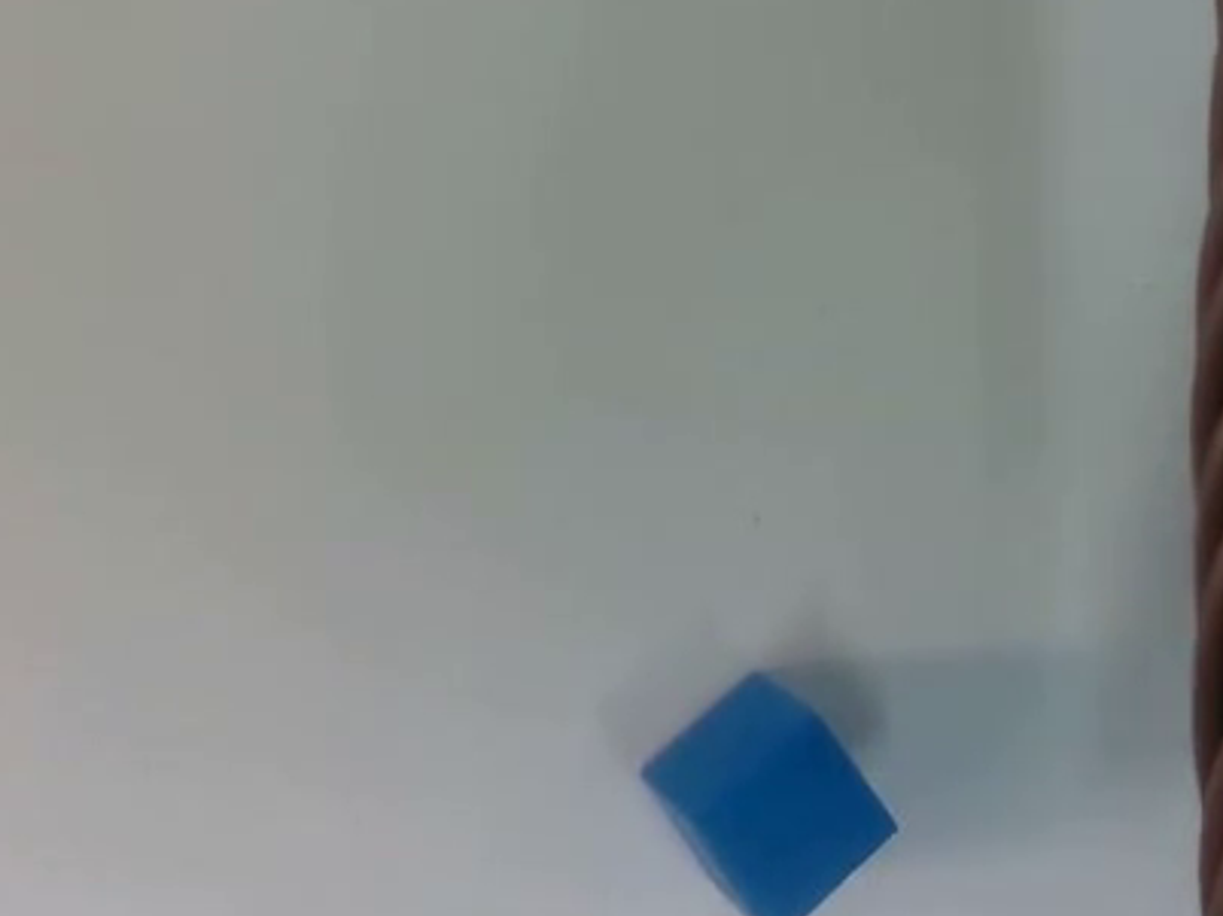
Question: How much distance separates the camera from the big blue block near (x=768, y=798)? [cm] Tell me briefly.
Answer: The big blue block near (x=768, y=798) appears at a camera distance of 32.7 centimetres.

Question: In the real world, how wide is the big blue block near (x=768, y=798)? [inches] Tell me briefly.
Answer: The big blue block near (x=768, y=798) measures 1.5 inches across.

